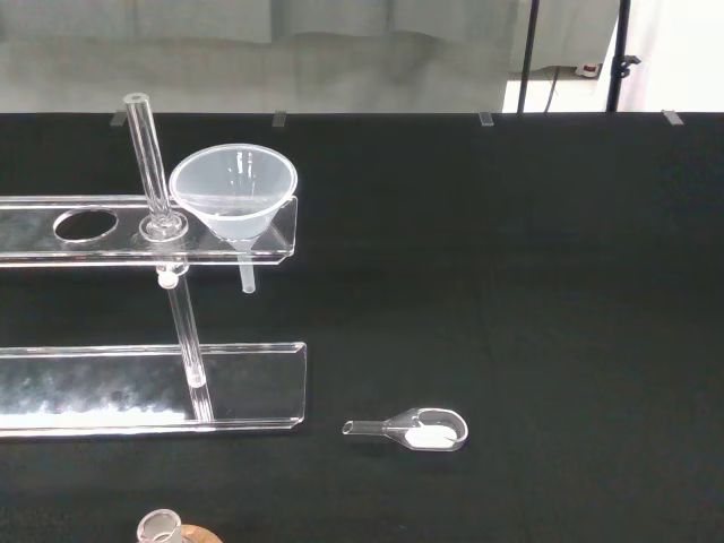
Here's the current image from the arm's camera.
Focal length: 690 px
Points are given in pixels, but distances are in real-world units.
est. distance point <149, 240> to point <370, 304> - 28.0 cm
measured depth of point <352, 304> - 72.7 cm
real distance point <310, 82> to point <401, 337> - 93.4 cm
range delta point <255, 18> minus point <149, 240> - 87.6 cm
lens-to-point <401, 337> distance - 69.3 cm
